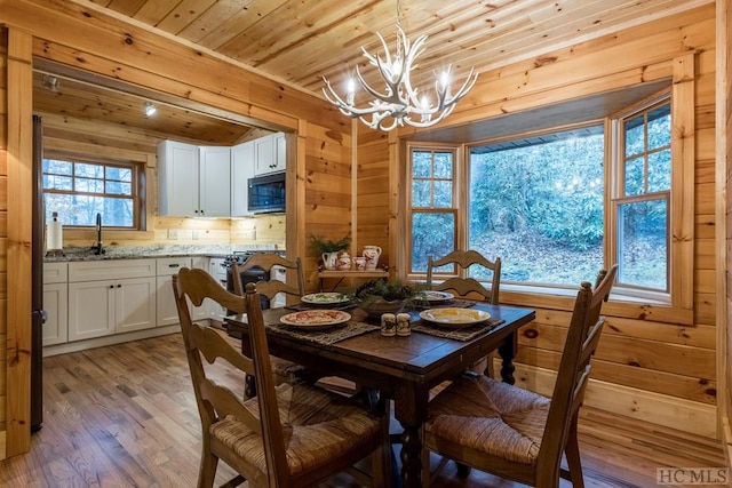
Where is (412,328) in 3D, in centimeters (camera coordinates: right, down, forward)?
(19, 34, 153)

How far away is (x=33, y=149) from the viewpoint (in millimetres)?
2059

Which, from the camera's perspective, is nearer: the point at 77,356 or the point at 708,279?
the point at 708,279

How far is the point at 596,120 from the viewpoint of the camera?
9.07 feet

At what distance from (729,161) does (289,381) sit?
87.2 inches

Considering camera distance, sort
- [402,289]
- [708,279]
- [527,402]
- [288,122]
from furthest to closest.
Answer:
[288,122]
[708,279]
[402,289]
[527,402]

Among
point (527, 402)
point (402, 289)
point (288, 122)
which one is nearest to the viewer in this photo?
point (527, 402)

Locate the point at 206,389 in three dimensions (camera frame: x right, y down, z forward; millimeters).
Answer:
(-527, 480, 1241)

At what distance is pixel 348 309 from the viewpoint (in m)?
1.91

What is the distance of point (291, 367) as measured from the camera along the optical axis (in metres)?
1.93

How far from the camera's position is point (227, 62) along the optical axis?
270 cm

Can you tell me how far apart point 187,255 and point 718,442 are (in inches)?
181

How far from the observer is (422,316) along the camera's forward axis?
5.26 feet

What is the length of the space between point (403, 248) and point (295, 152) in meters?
1.25

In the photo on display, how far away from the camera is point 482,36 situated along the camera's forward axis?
8.05ft

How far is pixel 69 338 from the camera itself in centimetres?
343

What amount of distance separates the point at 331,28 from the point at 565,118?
1816 millimetres

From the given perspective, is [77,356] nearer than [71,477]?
No

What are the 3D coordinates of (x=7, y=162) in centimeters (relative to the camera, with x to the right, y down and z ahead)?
(-176, -40, 184)

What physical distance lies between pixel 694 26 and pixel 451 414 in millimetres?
2472

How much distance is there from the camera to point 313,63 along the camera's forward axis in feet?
9.28

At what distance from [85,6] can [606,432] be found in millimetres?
3755

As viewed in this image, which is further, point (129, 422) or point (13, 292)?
point (129, 422)
